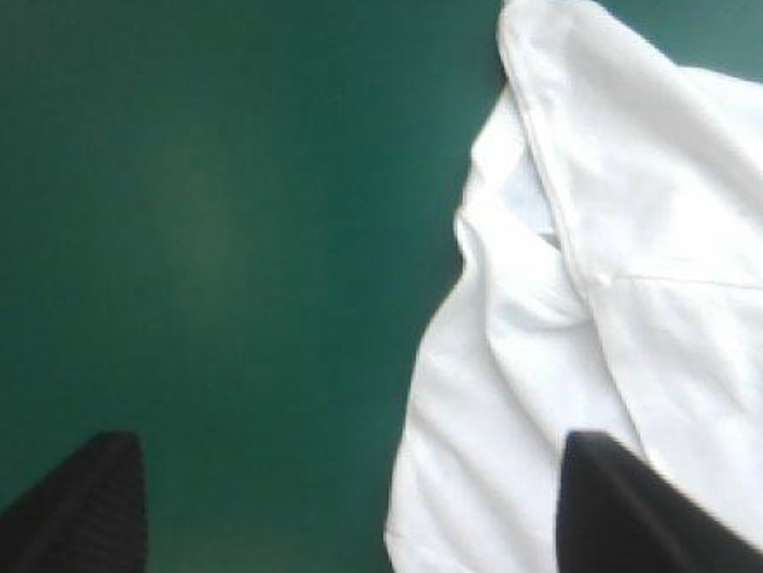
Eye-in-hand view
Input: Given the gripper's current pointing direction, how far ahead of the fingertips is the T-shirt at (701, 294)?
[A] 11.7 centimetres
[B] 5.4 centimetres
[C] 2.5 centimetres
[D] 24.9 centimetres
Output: [D] 24.9 centimetres
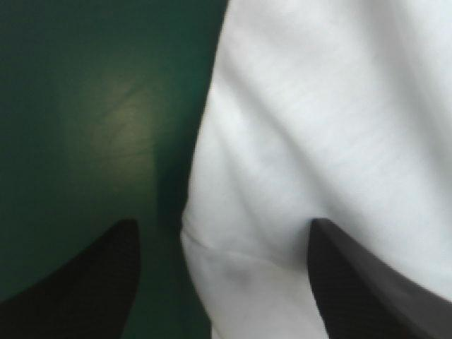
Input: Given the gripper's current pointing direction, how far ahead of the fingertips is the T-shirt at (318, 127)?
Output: 0.6 centimetres
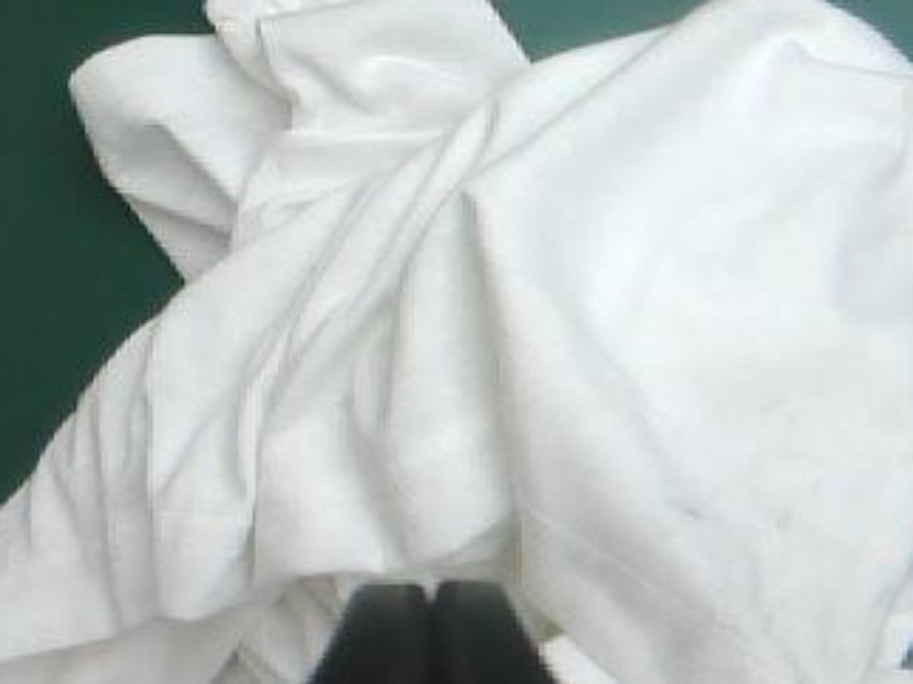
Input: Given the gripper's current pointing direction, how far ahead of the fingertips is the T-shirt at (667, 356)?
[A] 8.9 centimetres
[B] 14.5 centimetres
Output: [B] 14.5 centimetres
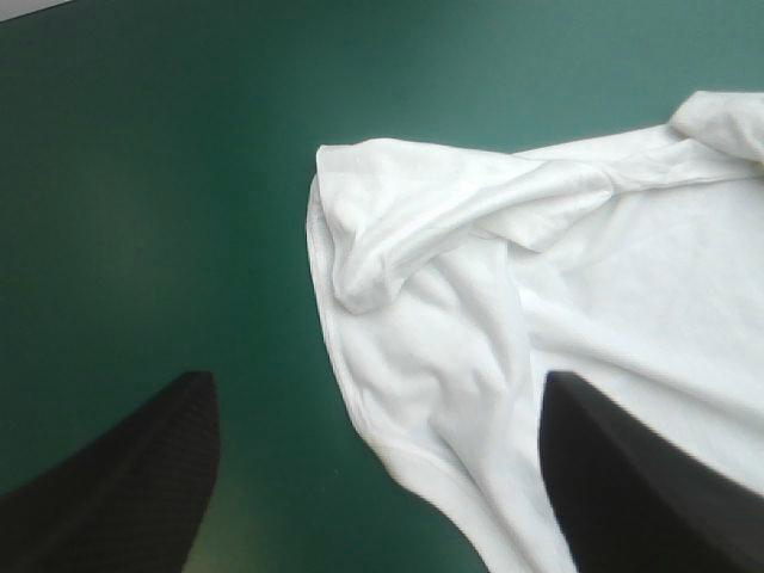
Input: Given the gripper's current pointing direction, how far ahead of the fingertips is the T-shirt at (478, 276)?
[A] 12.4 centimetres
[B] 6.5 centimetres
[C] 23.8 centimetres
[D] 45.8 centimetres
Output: [C] 23.8 centimetres
